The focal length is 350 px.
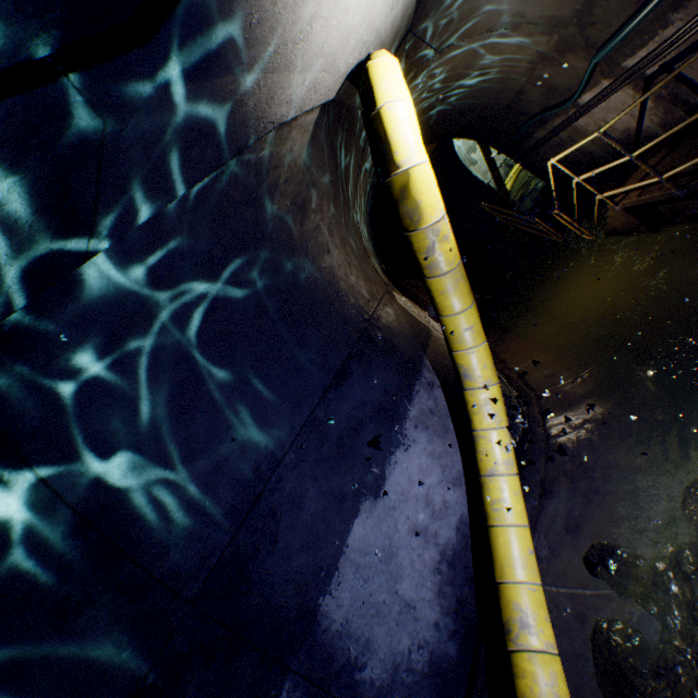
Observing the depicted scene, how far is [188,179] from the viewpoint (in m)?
2.14

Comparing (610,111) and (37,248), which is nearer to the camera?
(37,248)

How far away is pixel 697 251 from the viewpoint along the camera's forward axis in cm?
483

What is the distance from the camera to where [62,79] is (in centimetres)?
122

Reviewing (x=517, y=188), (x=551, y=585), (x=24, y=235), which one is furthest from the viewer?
(x=517, y=188)

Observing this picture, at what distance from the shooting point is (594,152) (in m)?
7.22

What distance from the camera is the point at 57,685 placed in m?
2.03

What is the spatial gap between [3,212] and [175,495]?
7.14 ft

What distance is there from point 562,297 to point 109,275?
314 inches

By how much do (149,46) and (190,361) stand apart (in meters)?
1.98

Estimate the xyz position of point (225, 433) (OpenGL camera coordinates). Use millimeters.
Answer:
(-1083, -740, -3055)

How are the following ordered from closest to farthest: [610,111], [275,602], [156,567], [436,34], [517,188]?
[156,567] → [275,602] → [436,34] → [610,111] → [517,188]

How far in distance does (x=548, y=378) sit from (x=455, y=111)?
6.46 metres

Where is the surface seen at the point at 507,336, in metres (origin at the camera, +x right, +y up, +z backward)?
(3.60, 0.28, -7.93)

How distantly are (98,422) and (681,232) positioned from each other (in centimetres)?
746

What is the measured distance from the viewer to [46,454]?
2.08m

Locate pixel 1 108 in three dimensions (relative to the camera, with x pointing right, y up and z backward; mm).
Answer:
(-1113, 770, -1118)

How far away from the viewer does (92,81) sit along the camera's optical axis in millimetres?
1310

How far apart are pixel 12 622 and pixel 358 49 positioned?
4.79m

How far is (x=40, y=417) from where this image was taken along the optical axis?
201cm

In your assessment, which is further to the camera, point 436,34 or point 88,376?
point 436,34

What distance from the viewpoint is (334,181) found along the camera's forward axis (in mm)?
4316

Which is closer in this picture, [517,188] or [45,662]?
[45,662]
